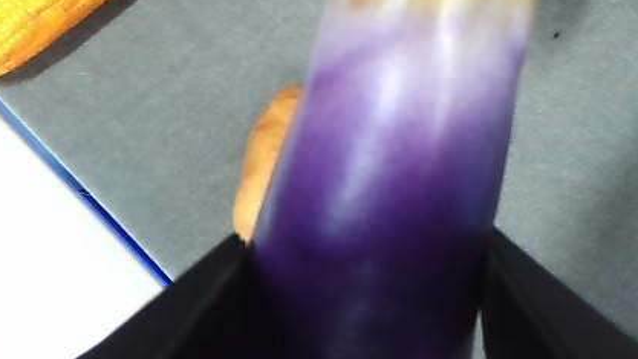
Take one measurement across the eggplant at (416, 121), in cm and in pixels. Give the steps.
Physical size ≈ 3.2 cm
Opposite edges: (300, 103), (508, 136)
Size in pixels = √((508 - 300)² + (136 - 103)²) = 211 px
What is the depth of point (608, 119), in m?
0.402
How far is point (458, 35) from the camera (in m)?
0.096
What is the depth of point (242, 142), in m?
0.393
